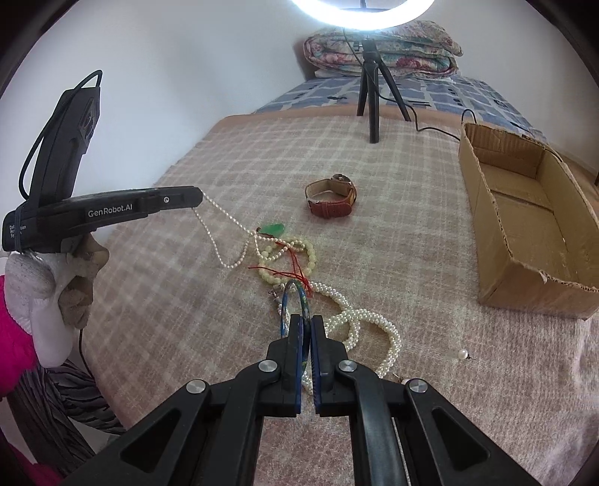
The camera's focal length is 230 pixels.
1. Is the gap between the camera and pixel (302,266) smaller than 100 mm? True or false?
false
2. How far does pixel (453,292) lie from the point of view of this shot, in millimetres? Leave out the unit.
168
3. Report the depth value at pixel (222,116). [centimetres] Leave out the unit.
61.1
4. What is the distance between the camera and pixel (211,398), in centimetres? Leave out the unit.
5.9
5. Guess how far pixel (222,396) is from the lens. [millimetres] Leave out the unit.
60
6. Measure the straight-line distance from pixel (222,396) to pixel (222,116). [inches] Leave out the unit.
30.8
